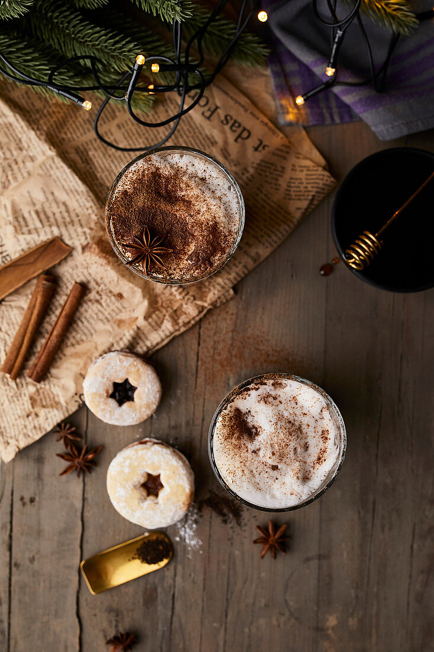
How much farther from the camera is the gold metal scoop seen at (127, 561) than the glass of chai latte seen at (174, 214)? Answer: 5.1 cm
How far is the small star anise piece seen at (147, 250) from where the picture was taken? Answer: 32.2 cm
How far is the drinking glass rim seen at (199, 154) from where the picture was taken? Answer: 33.7 cm
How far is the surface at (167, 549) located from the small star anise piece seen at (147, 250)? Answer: 20.8 cm
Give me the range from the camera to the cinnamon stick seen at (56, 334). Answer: 36.6 cm
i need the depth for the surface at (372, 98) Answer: 35.8 cm
